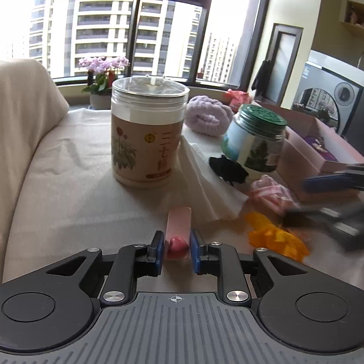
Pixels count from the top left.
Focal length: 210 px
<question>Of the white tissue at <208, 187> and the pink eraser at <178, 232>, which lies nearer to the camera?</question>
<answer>pink eraser</answer>
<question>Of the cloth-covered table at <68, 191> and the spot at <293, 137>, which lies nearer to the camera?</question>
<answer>cloth-covered table at <68, 191></answer>
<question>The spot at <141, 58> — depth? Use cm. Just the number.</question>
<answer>189</answer>
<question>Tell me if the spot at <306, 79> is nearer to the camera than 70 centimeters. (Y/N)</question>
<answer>N</answer>
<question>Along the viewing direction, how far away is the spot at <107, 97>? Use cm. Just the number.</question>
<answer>162</answer>
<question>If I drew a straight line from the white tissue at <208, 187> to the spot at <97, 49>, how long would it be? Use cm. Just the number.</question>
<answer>217</answer>
